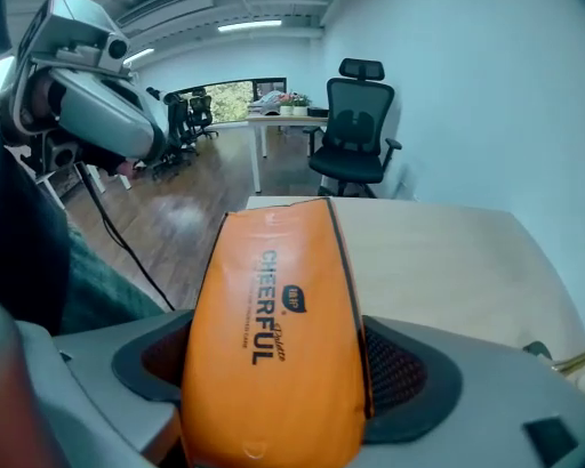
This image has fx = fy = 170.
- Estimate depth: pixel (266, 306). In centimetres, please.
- ~7.2 centimeters
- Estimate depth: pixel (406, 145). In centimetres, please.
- ~97.6 centimeters
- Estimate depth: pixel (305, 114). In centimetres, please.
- ~113.4 centimeters
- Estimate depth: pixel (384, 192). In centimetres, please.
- ~131.5 centimeters
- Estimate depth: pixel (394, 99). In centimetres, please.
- ~96.1 centimeters
